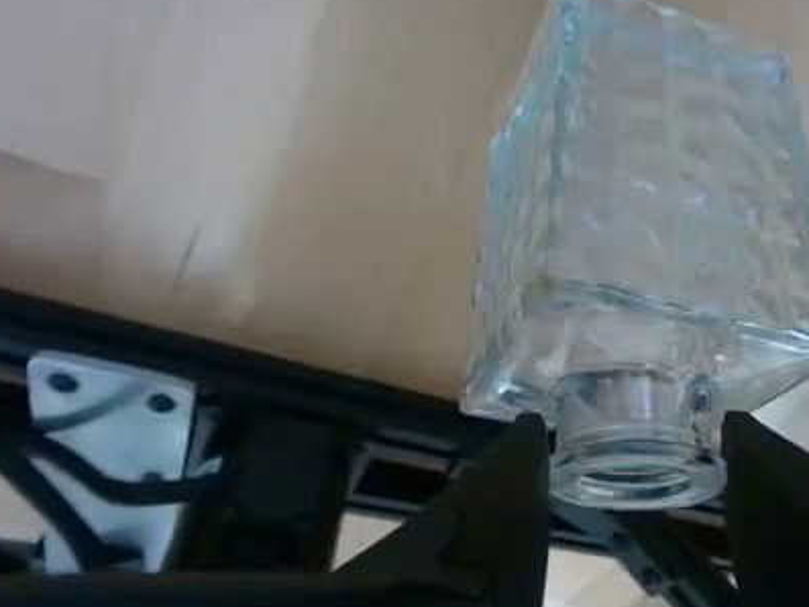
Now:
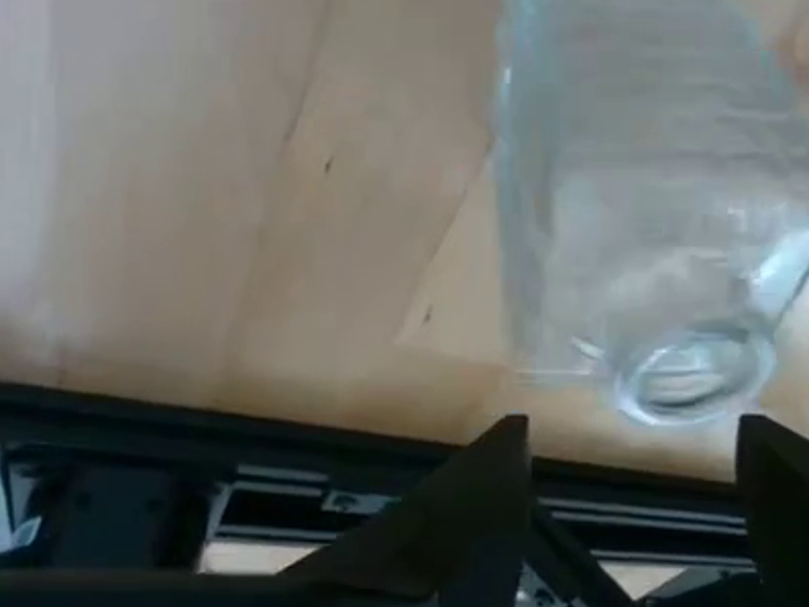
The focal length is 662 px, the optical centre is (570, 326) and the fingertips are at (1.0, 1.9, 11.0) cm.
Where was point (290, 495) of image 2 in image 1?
[420, 463]
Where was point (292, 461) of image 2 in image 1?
[428, 428]
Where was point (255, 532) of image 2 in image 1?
[384, 498]
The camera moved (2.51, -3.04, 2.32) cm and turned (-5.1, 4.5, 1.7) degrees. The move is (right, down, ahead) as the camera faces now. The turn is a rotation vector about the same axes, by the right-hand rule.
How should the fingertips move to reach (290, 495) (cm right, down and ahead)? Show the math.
Match in image 1: (420, 463)
Lens distortion: small
Without the rotation = (420, 463) rotated by (5.1, -4.5, -1.7) degrees = (370, 410)
Parallax in y = 410 - 495 = -85 px
Pixels from centre = 410 - 326 = 84 px
Depth = (focal length * move down - pixels from centre * move ahead) / parallax = (662 * (-3.04) - 84 * 2.32) / (-85) = (-2012.48 - 194.88) / (-85) = -2207.36 / (-85) = 26.0 cm
Right of the camera = (x - centre x) * depth / focal length = (290 - 570) * 26.0 / 662 = -11.0 cm
Down from the camera = (y - centre y) * depth / focal length = (495 - 326) * 26.0 / 662 = 6.6 cm
From the fingertips = (right, down, depth) - fingertips = (-11.0, 6.6, 26.0) - (1.0, 1.9, 11.0) = (-12.0, 4.7, 15.0) cm
Would closing now pinch that exact spot? no
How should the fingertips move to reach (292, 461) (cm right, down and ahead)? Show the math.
Match in image 1: (428, 428)
Lens distortion: small
Without the rotation = (428, 428) rotated by (5.1, -4.5, -1.7) degrees = (377, 375)
Parallax in y = 375 - 461 = -86 px
Pixels from centre = 375 - 326 = 49 px
Depth = (focal length * move down - pixels from centre * move ahead) / parallax = (662 * (-3.04) - 49 * 2.32) / (-86) = (-2012.48 - 113.68) / (-86) = -2126.16 / (-86) = 24.7 cm
Right of the camera = (x - centre x) * depth / focal length = (292 - 570) * 24.7 / 662 = -10.4 cm
Down from the camera = (y - centre y) * depth / focal length = (461 - 326) * 24.7 / 662 = 5.0 cm
From the fingertips = (right, down, depth) - fingertips = (-10.4, 5.0, 24.7) - (1.0, 1.9, 11.0) = (-11.4, 3.1, 13.7) cm
Would closing now pinch that exact spot? no
